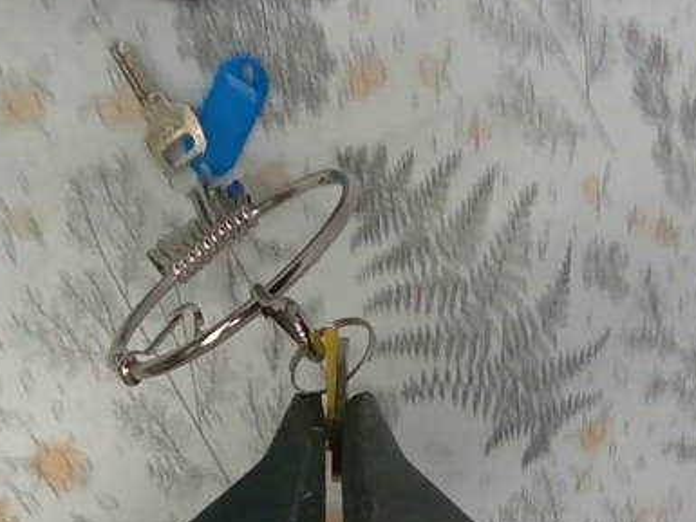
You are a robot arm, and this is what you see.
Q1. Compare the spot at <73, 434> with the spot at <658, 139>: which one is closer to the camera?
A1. Comparing how far the spot at <73, 434> and the spot at <658, 139> are from the camera, the nearer is the spot at <73, 434>.

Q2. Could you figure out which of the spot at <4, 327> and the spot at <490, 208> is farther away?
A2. Of the spot at <4, 327> and the spot at <490, 208>, the more remote from the camera is the spot at <490, 208>.

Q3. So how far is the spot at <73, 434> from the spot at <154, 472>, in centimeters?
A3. In the real scene, the spot at <73, 434> and the spot at <154, 472> are separated by 3.3 cm, point to point.

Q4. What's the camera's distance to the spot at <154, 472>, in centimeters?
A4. In camera coordinates, the spot at <154, 472> has a depth of 29.3 cm.

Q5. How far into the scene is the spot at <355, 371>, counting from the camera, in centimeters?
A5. In this image, the depth of the spot at <355, 371> is roughly 31.4 cm.

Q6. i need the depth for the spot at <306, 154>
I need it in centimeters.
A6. The camera is separated from the spot at <306, 154> by 31.1 cm.

